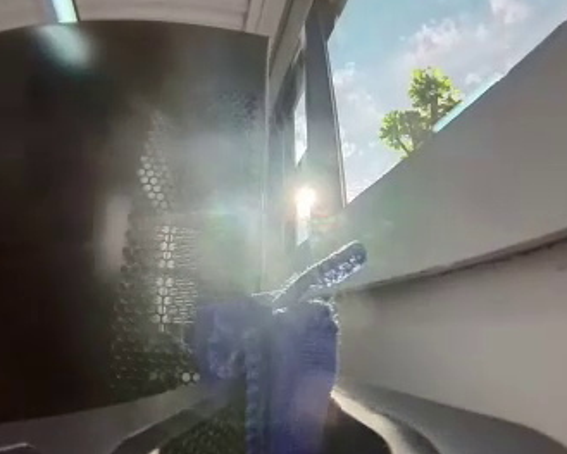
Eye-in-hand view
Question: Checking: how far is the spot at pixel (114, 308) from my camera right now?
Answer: Close to 0.098 metres.

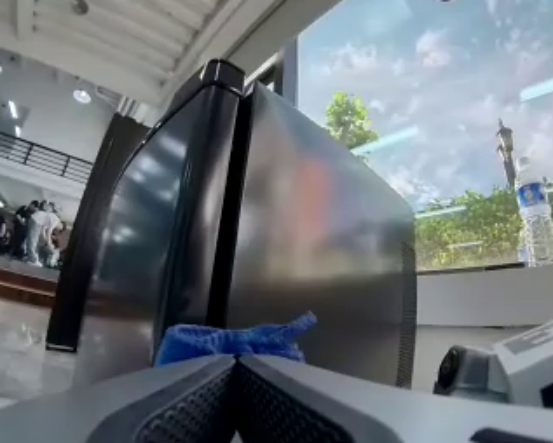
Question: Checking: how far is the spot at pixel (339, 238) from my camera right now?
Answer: Close to 0.247 metres.

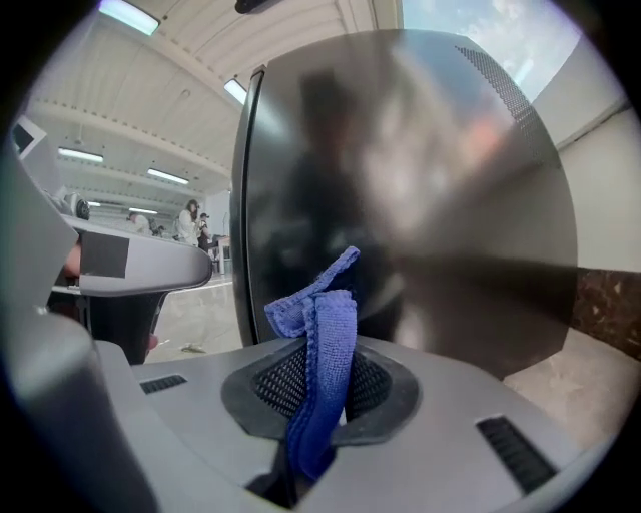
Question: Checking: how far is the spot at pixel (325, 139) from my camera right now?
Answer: Close to 0.106 metres.

